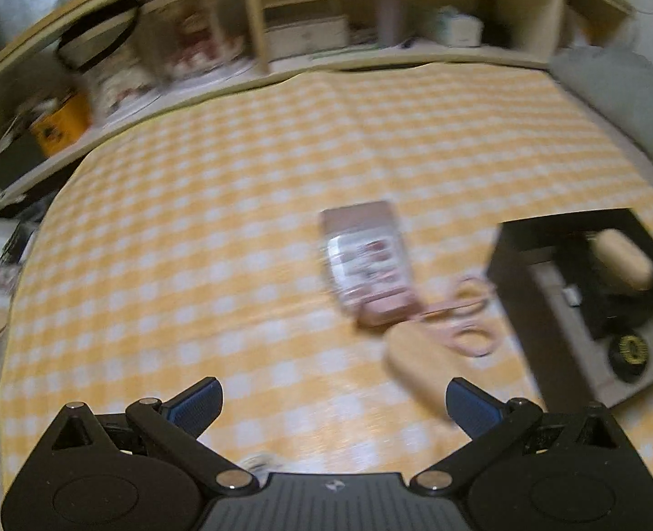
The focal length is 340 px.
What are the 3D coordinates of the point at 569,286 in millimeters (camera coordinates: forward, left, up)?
(275, -241, -14)

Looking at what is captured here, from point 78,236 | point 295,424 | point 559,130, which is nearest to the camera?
point 295,424

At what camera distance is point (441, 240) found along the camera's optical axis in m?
0.327

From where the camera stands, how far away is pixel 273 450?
21.2 cm

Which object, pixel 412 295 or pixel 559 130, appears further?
pixel 559 130

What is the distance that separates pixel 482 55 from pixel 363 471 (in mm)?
787

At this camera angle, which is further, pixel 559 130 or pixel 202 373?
pixel 559 130

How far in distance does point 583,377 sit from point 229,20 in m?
0.706

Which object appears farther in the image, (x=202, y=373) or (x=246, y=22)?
(x=246, y=22)

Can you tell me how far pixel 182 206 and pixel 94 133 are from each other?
1.266 feet

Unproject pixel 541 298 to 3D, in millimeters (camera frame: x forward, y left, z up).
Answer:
(212, -158, -20)

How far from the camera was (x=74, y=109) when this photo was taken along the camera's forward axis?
1.640ft

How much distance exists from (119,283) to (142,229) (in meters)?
0.075

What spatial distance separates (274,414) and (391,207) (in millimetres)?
224

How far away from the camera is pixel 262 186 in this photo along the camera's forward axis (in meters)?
0.380

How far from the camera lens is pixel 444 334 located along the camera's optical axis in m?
0.260

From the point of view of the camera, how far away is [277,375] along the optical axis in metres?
0.249

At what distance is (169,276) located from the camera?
0.310m

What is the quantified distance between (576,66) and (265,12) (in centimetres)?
67.9

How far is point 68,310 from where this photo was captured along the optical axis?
0.285 m

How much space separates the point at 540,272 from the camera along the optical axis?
29.3 cm

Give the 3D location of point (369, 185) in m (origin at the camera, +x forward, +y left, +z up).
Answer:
(0.376, -0.048, 0.091)

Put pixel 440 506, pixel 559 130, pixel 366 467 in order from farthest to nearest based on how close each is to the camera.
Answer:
pixel 559 130 > pixel 366 467 > pixel 440 506
